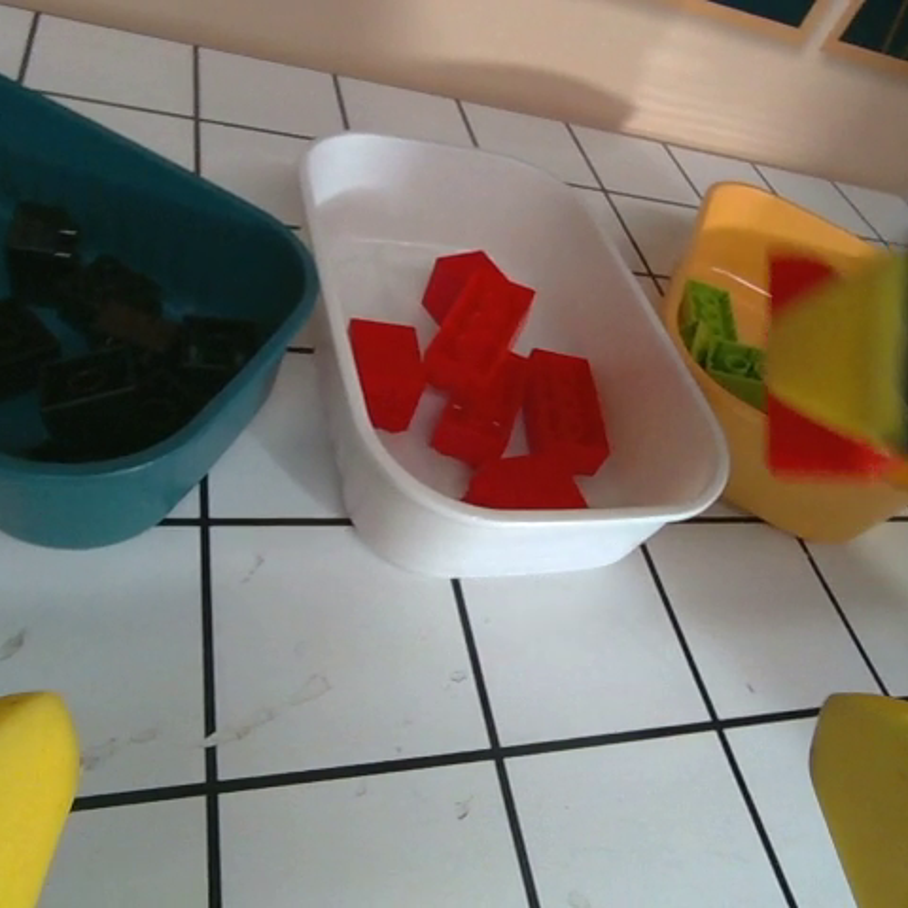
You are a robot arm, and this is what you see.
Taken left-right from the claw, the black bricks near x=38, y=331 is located 158mm to the left.
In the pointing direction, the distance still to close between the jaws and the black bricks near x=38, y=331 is 216mm.
